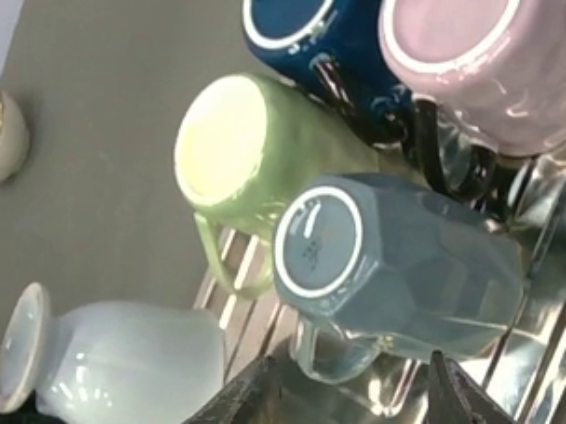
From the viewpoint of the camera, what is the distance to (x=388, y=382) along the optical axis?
39.4 cm

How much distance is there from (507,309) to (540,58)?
119 millimetres

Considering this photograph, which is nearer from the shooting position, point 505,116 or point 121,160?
point 505,116

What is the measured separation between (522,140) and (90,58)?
46.5 centimetres

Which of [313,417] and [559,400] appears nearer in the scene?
[559,400]

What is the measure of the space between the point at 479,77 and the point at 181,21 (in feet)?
1.185

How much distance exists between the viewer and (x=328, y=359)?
1.320ft

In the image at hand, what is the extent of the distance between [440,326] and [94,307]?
17.8 cm

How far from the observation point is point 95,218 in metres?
0.630

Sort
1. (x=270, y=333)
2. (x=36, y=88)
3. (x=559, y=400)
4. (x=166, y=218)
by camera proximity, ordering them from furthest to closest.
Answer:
(x=36, y=88) > (x=166, y=218) > (x=270, y=333) > (x=559, y=400)

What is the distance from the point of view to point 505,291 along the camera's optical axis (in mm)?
340

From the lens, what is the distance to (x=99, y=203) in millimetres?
631

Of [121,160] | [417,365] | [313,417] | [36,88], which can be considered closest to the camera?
[417,365]

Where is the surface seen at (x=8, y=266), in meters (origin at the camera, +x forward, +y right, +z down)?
(0.714, -0.255, 0.053)

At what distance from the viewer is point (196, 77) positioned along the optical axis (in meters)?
0.583

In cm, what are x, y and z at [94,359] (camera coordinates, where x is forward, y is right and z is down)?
(36.0, -9.0, 7.2)

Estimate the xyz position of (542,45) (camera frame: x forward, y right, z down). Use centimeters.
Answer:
(30.5, 11.0, -7.1)

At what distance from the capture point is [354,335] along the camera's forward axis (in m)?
0.304

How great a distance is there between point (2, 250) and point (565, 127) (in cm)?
55.9

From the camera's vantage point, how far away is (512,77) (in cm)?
31.0

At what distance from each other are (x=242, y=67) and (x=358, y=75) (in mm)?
170

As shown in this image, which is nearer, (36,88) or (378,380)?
(378,380)

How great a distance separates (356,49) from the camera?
15.21 inches
